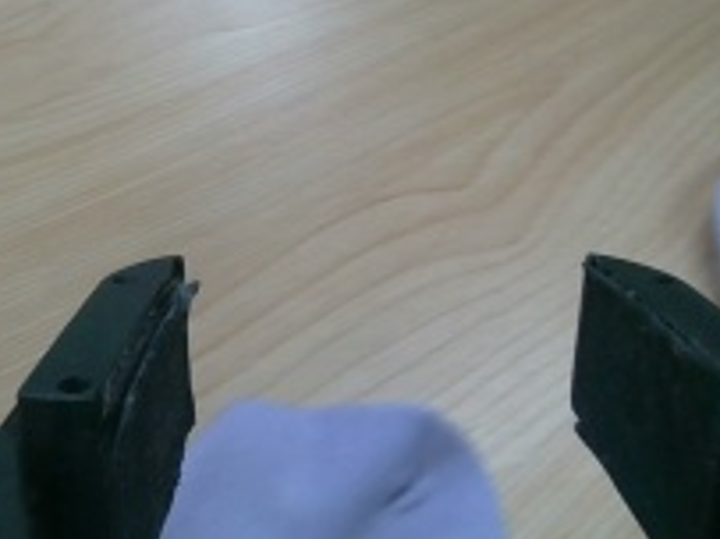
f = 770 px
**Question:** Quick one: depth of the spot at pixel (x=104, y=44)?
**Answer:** 10.7 inches

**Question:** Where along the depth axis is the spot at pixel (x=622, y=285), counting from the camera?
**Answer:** 3.7 inches

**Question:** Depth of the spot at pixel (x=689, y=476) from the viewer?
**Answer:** 3.0 inches

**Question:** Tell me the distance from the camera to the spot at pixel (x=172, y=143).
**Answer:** 9.7 inches

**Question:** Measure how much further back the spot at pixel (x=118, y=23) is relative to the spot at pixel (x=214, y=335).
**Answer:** 2.8 inches

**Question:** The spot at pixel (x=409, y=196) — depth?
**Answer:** 9.4 inches

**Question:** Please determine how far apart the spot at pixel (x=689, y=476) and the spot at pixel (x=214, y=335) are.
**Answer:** 5.8 inches

